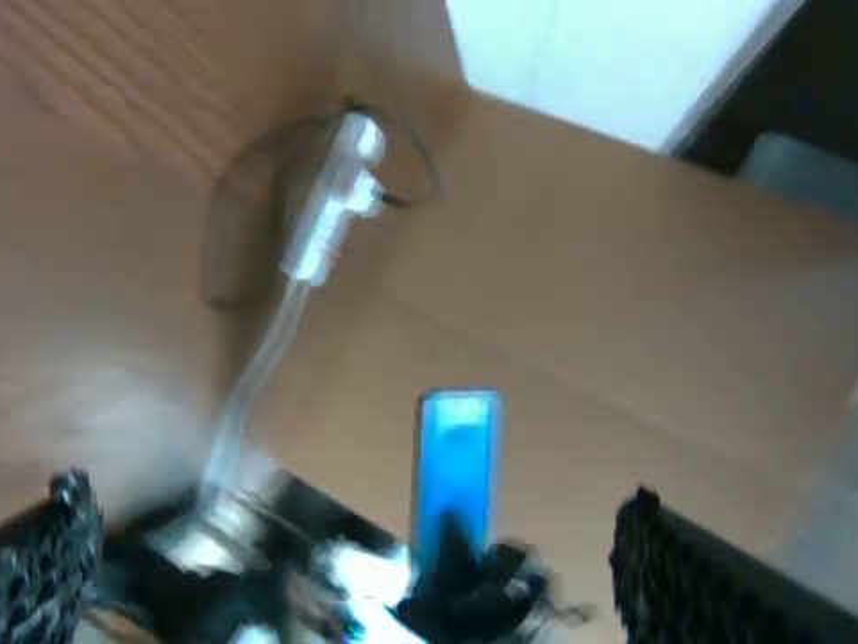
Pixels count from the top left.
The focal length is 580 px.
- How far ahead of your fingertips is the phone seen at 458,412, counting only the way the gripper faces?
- 11.9 inches
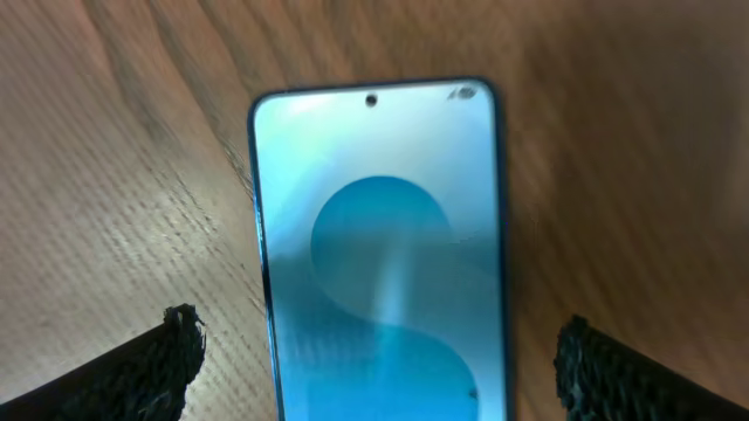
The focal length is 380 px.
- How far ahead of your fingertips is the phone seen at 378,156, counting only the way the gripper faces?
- 1.7 inches
